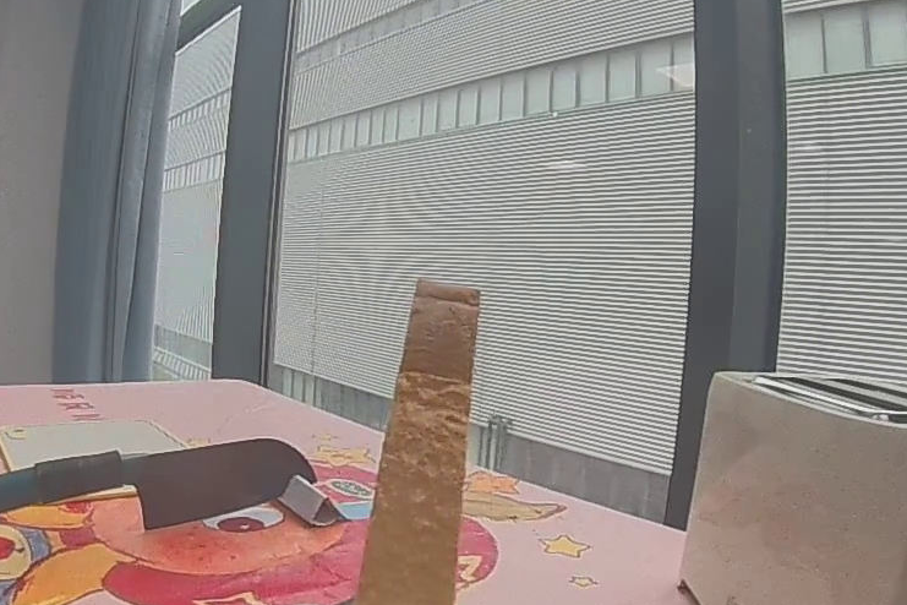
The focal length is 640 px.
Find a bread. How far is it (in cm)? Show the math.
Position in the image: (418, 501)
Edge pixels: (369, 529), (459, 546)
Span in the image = sqrt((459 - 369)^2 + (546 - 529)^2) = 92 px
Actual span: about 1.2 cm
Distance = focal length * actual span / span in the image = 640 * 1.2 / 92 = 8.3 cm
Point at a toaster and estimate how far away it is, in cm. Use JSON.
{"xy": [880, 588], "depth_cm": 20.7}
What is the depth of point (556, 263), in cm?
110.7
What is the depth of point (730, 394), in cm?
36.7
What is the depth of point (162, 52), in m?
2.370
